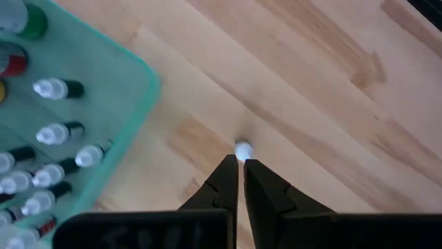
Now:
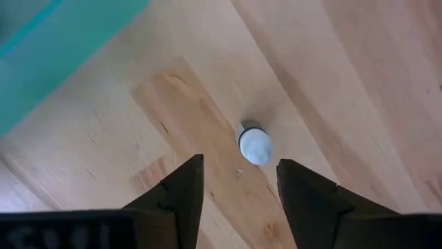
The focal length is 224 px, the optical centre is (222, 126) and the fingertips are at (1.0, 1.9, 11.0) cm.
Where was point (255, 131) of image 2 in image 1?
[241, 144]
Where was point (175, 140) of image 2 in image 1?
[199, 165]
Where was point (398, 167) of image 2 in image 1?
[347, 138]
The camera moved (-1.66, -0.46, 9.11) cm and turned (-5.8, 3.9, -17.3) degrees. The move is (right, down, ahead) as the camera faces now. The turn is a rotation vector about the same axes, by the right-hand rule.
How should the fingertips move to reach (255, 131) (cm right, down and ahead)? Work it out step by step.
Same point in image 1: (241, 144)
Lens distortion: small
Corrected for the turn = (241, 144) rotated by (5.8, -3.9, 17.3) degrees = (223, 124)
Parallax in x = 223 − 255 = -32 px
Pixels from centre = 223 − 222 = 1 px
Depth = (focal length × move right − pixels from centre × move ahead) ÷ parallax = (224 × (-1.66) − 1 × 9.11) ÷ (-32) = (-371.84 − 9.11) ÷ (-32) = -380.95 ÷ (-32) = 11.9 cm
Right of the camera = (x − centre x) × depth ÷ focal length = (255 − 222) × 11.9 ÷ 224 = 1.8 cm
Down from the camera = (y − centre y) × depth ÷ focal length = (131 − 126) × 11.9 ÷ 224 = 0.3 cm
From the fingertips = (right, down, depth) − fingertips = (1.8, 0.3, 11.9) − (1.0, 1.9, 11.0) = (0.8, -1.6, 0.9) cm
Is that point where the fingertips would close? maybe
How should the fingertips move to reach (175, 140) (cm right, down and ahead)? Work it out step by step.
Same point in image 1: (199, 165)
Lens distortion: small
Corrected for the turn = (199, 165) rotated by (5.8, -3.9, 17.3) degrees = (177, 132)
Parallax in y = 132 − 140 = -8 px, too small to triangulate
Depth by eye ≈ 15.6 cm
Right of the camera = (x − centre x) × depth ÷ focal length = (175 − 222) × 15.6 ÷ 224 = -3.3 cm
Down from the camera = (y − centre y) × depth ÷ focal length = (140 − 126) × 15.6 ÷ 224 = 1.0 cm
From the fingertips = (right, down, depth) − fingertips = (-3.3, 1.0, 15.6) − (1.0, 1.9, 11.0) = (-4.3, -0.9, 4.6) cm
Is that point where the fingertips would close? no
